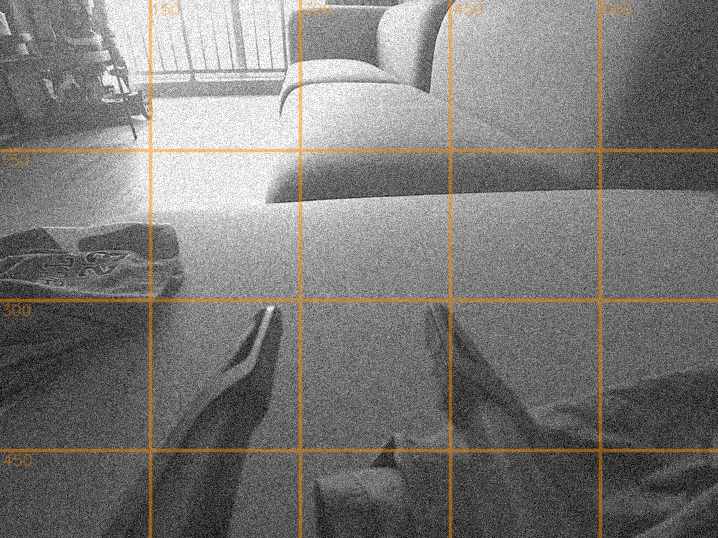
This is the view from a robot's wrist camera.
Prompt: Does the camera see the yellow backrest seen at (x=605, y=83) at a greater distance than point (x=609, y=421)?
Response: yep

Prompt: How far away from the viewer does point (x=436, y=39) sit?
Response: about 136.9 centimeters

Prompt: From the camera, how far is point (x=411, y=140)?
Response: about 72.1 centimeters

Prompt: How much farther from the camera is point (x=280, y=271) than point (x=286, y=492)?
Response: about 13.6 centimeters

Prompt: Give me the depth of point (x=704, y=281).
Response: about 30.3 centimeters

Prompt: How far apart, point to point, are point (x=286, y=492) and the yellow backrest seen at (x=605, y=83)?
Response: about 76.7 centimeters

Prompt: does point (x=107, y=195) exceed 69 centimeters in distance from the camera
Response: yep

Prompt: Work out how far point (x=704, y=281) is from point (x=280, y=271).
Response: about 35.6 centimeters

